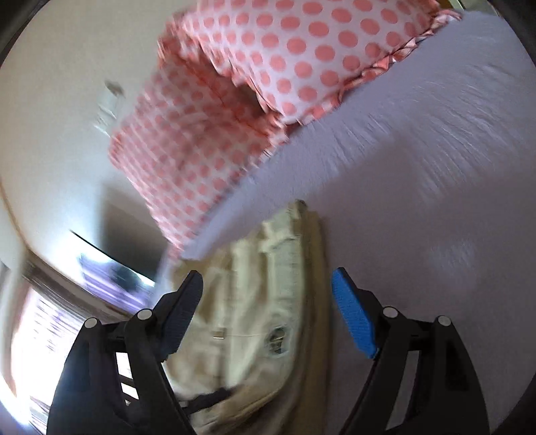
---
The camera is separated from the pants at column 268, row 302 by 15.8 cm.
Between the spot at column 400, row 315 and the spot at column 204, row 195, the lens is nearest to the spot at column 400, row 315.
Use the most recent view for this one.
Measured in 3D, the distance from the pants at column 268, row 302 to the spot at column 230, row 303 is 6.2 cm.
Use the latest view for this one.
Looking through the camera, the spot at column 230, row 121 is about 44.2 cm away.
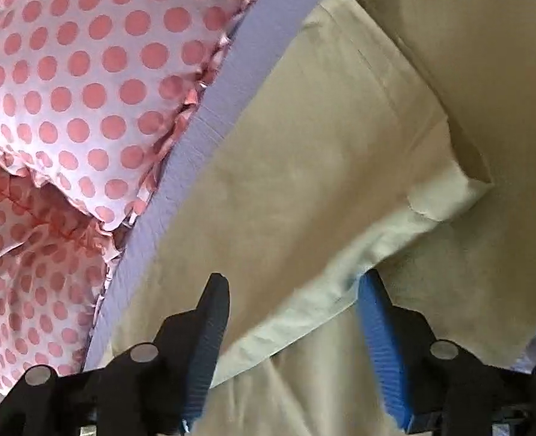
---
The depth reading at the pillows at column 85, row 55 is 33.3 cm.
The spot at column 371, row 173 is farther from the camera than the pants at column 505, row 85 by 4.1 cm.
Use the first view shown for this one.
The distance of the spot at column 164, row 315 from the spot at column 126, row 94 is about 66.4 cm.
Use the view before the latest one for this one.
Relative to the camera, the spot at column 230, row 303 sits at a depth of 20.0 cm.
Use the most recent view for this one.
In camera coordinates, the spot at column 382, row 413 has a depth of 11.5 cm.
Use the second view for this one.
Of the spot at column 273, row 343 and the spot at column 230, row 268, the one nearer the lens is the spot at column 273, row 343.
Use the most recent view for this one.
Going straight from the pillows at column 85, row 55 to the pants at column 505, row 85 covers 38.2 cm.
